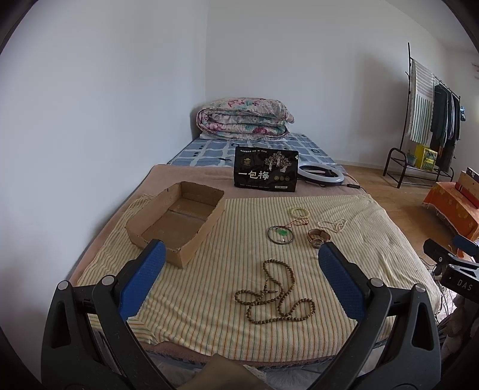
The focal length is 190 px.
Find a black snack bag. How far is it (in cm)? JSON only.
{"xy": [268, 169], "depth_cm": 67.1}
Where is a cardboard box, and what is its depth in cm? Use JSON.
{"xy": [182, 215], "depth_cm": 51.9}
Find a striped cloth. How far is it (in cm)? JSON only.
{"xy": [190, 307], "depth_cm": 28.2}
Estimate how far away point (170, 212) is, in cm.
52.8
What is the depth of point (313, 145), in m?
1.403
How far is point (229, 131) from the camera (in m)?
1.364
